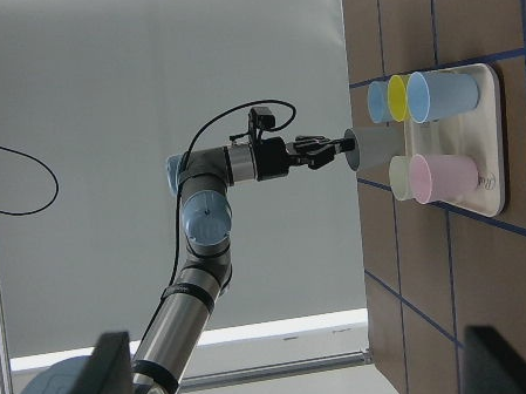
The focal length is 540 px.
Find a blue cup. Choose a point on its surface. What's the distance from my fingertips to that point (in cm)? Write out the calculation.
Where the fingertips would meet: at (294, 340), depth ≈ 16.0 cm
Blue cup: at (437, 94), depth ≈ 78.7 cm
Forward = object depth - fingertip depth = 78.7 - 16.0 = 62.7 cm
Right of the fingertips ≈ 25.3 cm
Down from the fingertips ≈ -13.0 cm
Straight-line distance = √(forward² + right² + down²) = √(62.7² + 25.3² + (-13.0)²) = 68.9 cm
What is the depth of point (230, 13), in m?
2.614
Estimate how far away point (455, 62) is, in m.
0.865
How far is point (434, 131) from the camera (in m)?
0.954
